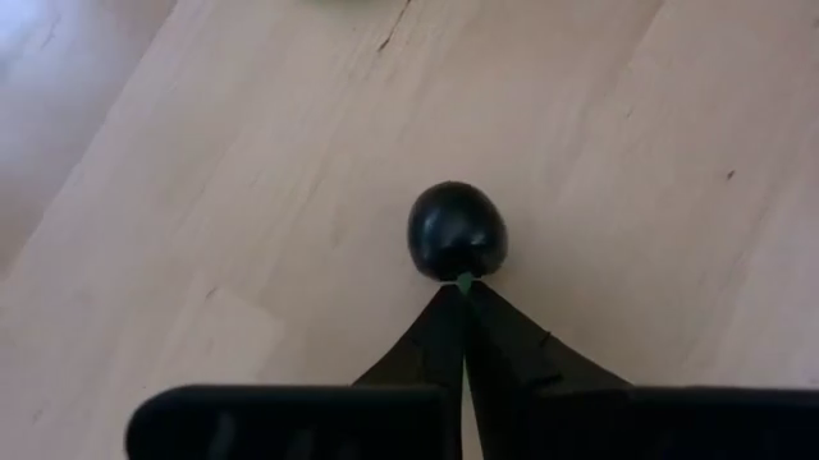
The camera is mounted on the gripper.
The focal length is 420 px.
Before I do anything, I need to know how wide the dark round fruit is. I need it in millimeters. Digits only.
23
